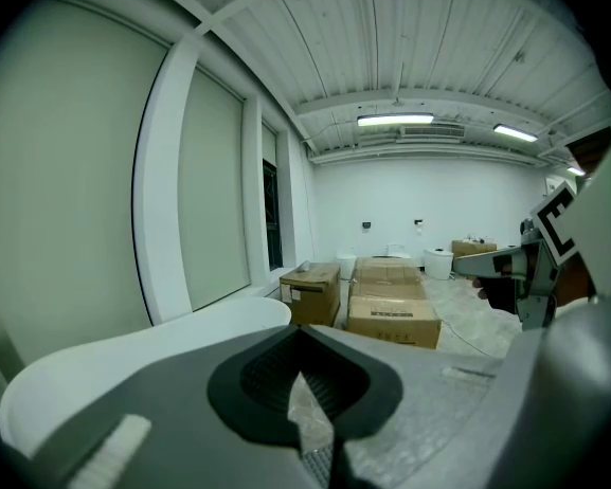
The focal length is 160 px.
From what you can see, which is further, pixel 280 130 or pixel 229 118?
pixel 280 130

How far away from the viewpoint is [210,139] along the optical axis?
106.3cm

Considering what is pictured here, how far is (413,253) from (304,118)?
3.093 metres

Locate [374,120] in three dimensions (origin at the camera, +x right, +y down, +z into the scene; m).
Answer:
(0.963, -1.700, 1.806)

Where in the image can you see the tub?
[137,360]

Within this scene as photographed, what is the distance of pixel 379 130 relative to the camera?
97.88 inches

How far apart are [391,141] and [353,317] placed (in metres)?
3.145

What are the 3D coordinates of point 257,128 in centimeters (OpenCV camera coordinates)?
(-47.6, -121.1, 141.1)

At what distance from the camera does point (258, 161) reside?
1453mm

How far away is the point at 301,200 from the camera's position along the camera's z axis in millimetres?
2520

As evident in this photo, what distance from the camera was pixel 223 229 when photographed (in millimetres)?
1255

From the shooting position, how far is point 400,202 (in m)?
2.879

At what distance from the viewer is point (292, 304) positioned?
1351mm

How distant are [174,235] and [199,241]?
0.309 metres

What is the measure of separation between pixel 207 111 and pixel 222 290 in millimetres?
1543

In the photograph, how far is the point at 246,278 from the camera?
1.495m

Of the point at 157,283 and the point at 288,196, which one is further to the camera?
the point at 288,196

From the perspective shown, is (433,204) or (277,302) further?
(433,204)
